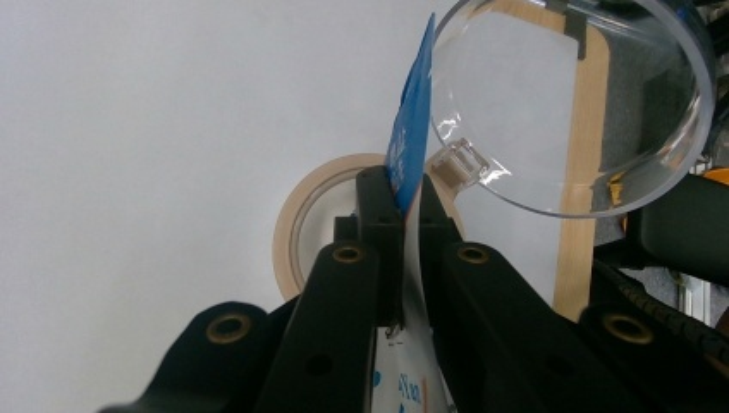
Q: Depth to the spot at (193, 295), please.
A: 22.0 centimetres
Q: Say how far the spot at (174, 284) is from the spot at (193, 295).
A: 1.3 centimetres
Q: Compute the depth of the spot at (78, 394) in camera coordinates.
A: 20.1 centimetres
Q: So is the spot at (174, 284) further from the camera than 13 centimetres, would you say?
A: yep
